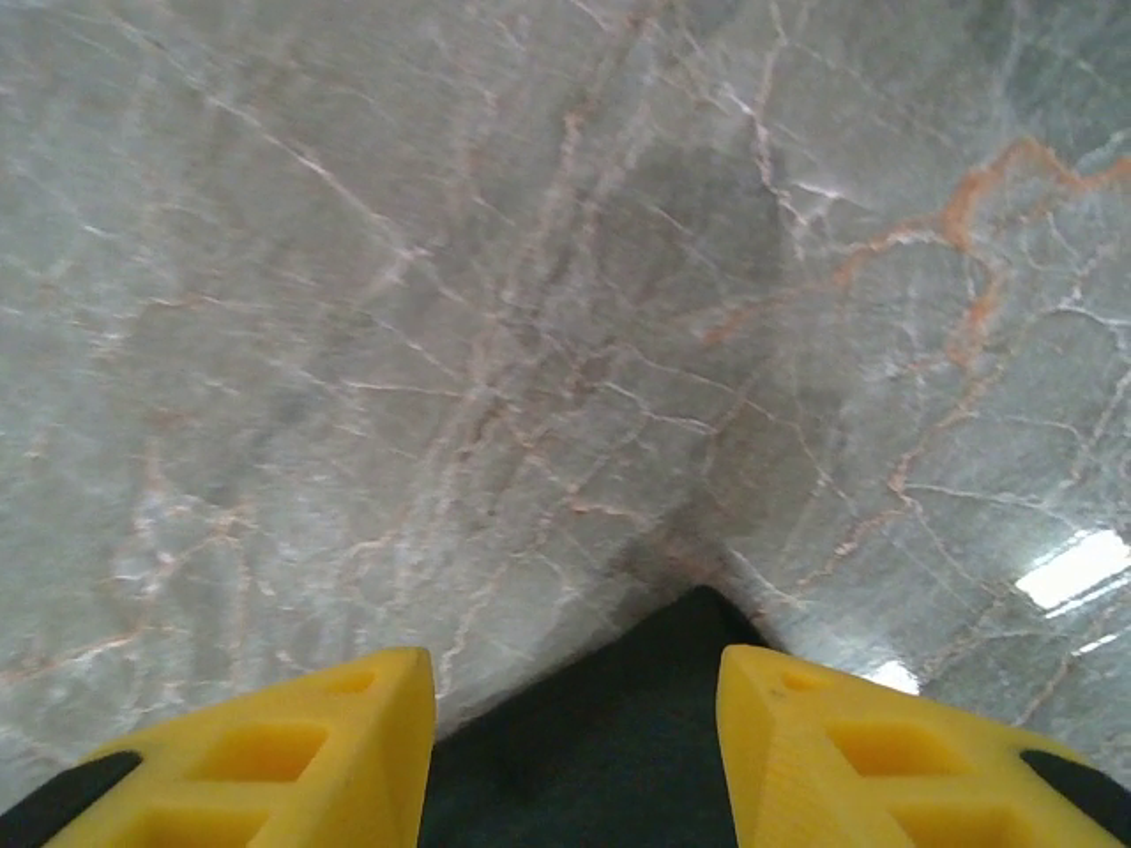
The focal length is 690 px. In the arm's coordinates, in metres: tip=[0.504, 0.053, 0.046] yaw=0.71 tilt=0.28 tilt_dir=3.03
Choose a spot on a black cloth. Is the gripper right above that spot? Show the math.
Black cloth: pixel (603, 755)
Spot straight below the gripper: (602, 594)
Error right in the image ≈ 0.001 m
Error up in the image ≈ -0.029 m
Image right, in the arm's axes = (cos(yaw), sin(yaw)) = (cos(0.71), sin(0.71)) = (0.758, 0.652)
Image up, in the arm's axes = (-sin(yaw), cos(yaw)) = (-0.652, 0.758)
Move = error right × image right + error up × image up = 0.001 × (0.758, 0.652) + (-0.029) × (-0.652, 0.758) = (0.020, -0.021) m
New position = tip + move = (0.504, 0.053) + (0.020, -0.021) = (0.524, 0.032) m
Distance to move = √(0.020² + (-0.021)²) = 0.029 m
Lined up (within 0.02 m)? 0.029 ≥ 0.02, so no
